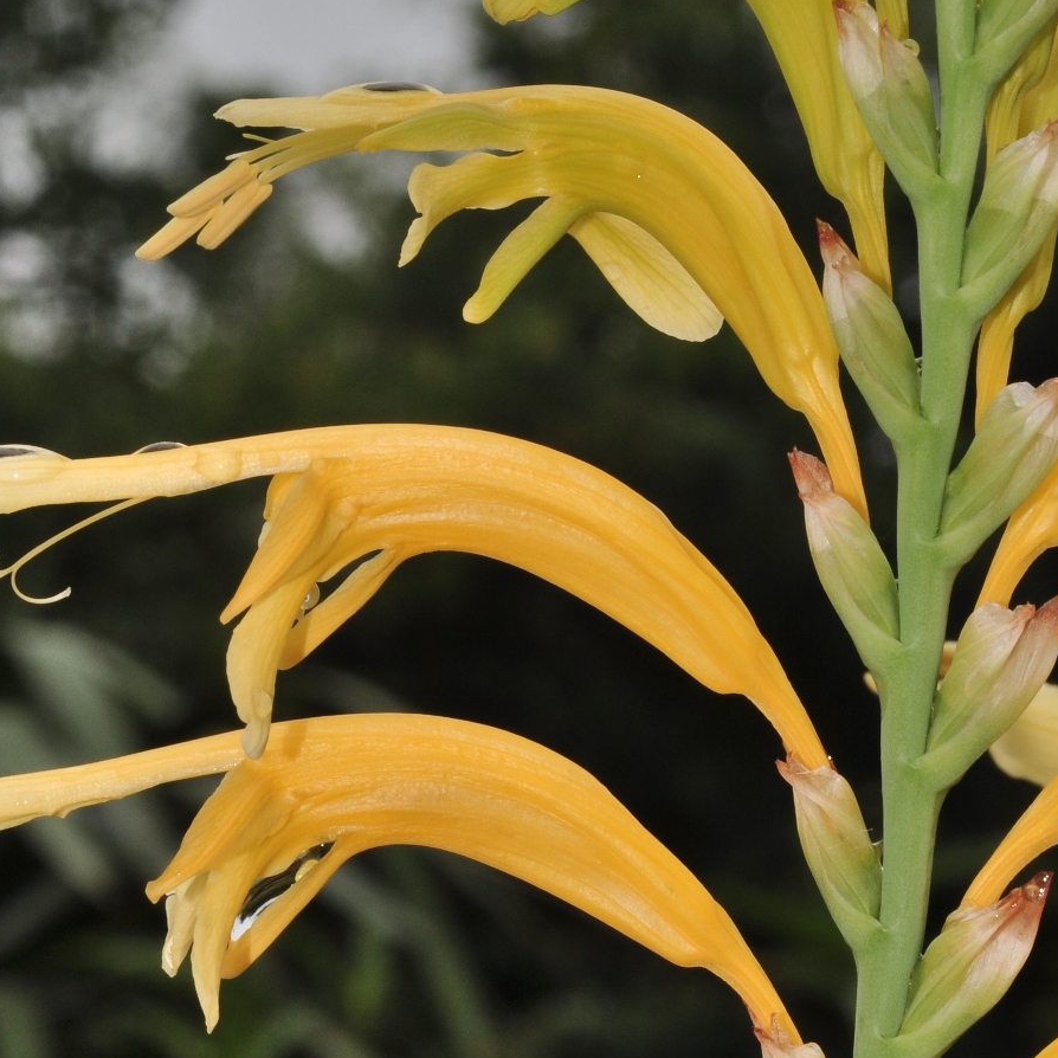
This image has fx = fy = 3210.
<question>What's the depth of the red-tipped bud seen at (849, 563) in this frame?
[A] 10.7cm [B] 16.9cm</question>
<answer>[B]</answer>
<question>What's the spatial distance between the flower tube seen at (376, 534) and point (303, 578) (centimetres)?</question>
<answer>0.9cm.</answer>
<question>For this image, determine the depth of the orange-yellow flower seen at (315, 832).
[A] 4.3cm [B] 17.7cm [C] 8.8cm</question>
<answer>[B]</answer>
